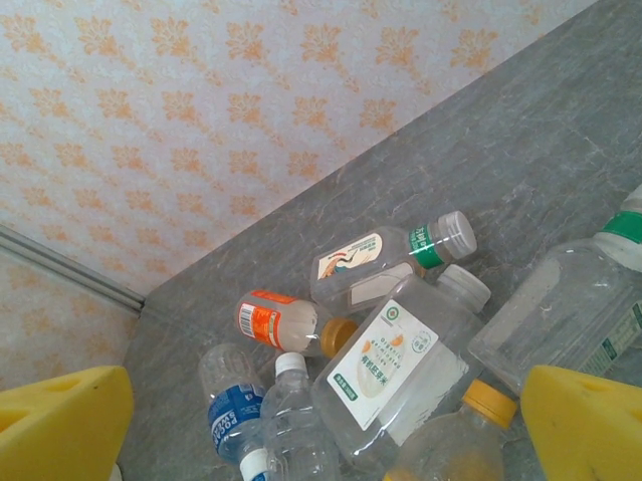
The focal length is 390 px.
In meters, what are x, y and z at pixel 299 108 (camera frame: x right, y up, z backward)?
(-0.030, 0.186, -0.552)

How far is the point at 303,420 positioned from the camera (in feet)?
1.064

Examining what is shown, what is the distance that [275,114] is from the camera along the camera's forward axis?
56.2cm

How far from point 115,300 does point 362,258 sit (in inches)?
28.95

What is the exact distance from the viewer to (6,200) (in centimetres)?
71.5

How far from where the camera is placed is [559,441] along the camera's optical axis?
0.264 ft

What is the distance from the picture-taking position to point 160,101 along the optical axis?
556 mm

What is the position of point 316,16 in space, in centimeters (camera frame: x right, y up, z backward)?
(-0.5, 26.7, -46.2)

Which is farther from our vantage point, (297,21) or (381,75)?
(381,75)

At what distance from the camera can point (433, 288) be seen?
0.307 meters

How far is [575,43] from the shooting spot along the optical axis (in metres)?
0.417

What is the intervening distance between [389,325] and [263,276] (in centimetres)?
30.6

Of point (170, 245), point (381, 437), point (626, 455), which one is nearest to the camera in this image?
point (626, 455)

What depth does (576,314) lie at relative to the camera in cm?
22.2

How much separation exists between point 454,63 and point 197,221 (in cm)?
50.1

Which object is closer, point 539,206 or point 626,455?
point 626,455

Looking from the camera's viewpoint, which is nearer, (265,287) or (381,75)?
(381,75)

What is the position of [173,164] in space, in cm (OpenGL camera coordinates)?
(-23.9, 12.4, -63.5)

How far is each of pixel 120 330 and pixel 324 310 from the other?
26.49 inches

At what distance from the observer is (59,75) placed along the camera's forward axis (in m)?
0.534

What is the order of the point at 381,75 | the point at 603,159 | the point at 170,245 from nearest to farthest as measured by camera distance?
the point at 603,159 → the point at 381,75 → the point at 170,245

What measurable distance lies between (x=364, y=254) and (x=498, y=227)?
12.6cm

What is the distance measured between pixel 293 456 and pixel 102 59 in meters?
0.529
